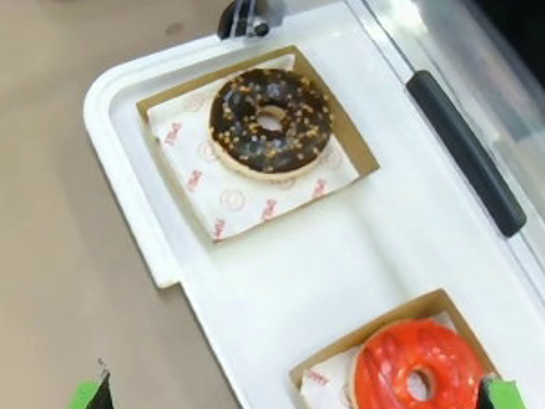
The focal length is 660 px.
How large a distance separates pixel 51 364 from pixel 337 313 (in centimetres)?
20.4

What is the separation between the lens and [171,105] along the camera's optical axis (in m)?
0.506

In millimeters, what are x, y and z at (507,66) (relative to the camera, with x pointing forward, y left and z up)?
(372, -142, 84)

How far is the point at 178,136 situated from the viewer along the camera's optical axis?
0.502 meters

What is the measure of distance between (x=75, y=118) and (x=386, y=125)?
0.254 m

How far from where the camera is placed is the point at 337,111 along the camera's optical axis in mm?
507

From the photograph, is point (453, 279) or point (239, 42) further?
point (239, 42)

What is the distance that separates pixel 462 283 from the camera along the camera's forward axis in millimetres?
487

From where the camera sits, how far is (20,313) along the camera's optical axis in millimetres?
434

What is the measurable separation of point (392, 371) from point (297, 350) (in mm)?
68

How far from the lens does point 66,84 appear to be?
1.693ft

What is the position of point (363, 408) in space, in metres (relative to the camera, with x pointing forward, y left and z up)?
(0.413, -0.059, -0.133)

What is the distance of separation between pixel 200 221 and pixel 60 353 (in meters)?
0.137

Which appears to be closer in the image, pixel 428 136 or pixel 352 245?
pixel 352 245

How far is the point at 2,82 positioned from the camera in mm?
509

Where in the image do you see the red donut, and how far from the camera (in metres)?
(417, 388), 0.428 metres

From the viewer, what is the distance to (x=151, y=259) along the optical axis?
439mm

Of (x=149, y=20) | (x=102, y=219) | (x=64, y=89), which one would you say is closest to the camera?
(x=102, y=219)
